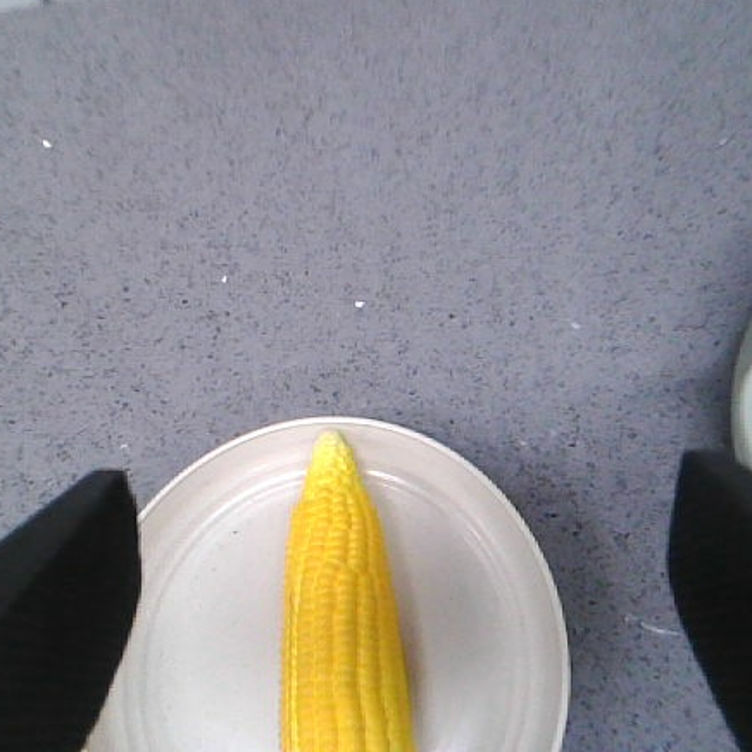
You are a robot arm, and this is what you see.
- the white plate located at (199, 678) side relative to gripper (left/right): left
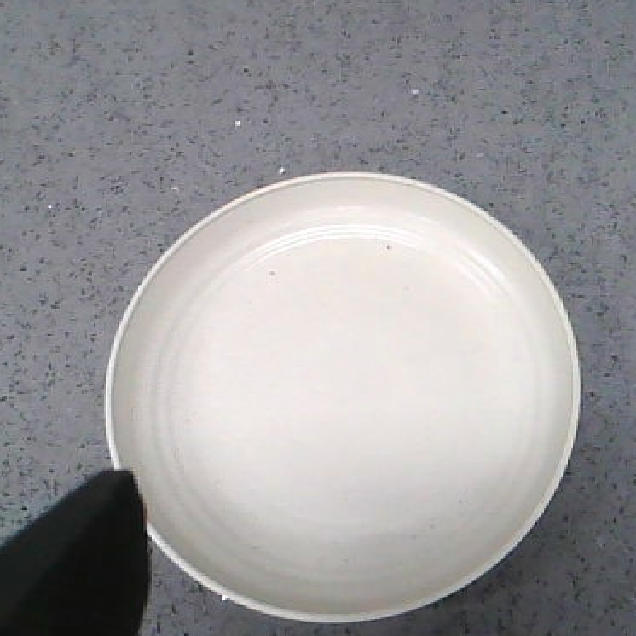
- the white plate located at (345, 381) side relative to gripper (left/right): left
